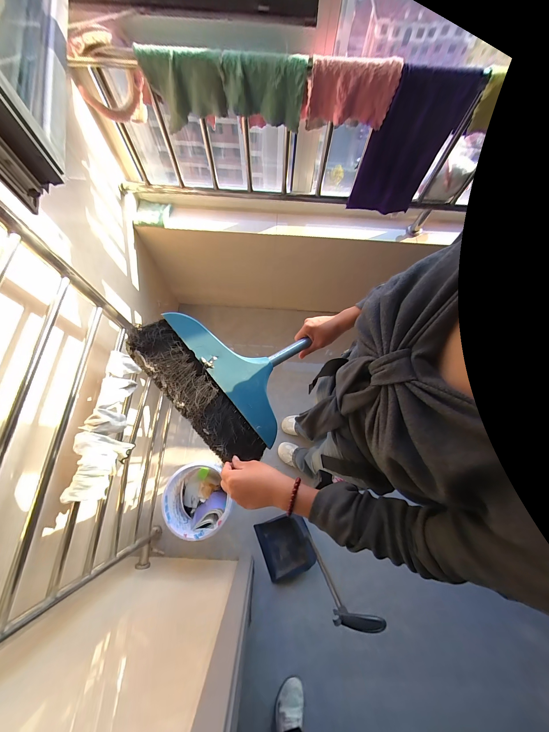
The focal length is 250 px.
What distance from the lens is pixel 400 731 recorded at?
1033 mm

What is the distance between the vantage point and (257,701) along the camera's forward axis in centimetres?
98.6

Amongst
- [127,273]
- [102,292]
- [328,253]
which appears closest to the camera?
[102,292]

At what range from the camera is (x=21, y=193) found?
15.41 inches

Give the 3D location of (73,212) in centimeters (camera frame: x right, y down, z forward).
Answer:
(-75.8, -58.0, 96.0)

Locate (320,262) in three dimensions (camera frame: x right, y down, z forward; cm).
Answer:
(21.3, -48.1, 118.3)

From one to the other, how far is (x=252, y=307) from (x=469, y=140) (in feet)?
3.630

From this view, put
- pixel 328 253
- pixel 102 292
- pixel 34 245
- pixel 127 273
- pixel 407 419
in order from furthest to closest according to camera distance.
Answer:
pixel 328 253 > pixel 127 273 > pixel 102 292 > pixel 34 245 > pixel 407 419

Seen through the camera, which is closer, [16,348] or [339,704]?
[16,348]

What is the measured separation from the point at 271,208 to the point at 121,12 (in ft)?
1.948

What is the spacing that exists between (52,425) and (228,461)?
577 millimetres

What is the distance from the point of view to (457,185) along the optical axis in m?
0.851

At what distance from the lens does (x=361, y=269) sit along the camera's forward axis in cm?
125.1

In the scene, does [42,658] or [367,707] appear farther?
[367,707]

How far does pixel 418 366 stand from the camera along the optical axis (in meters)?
0.243

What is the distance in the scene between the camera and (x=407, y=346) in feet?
0.836

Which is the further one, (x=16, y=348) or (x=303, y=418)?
(x=16, y=348)

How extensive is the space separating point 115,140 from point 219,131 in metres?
0.349

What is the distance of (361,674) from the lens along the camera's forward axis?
1.171m

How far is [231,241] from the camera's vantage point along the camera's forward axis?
1.102m

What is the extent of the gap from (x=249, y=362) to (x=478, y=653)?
5.831ft

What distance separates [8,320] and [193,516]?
3.021 ft

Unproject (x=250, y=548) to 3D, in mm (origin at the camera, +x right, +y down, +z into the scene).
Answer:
(-114, 849, 1182)
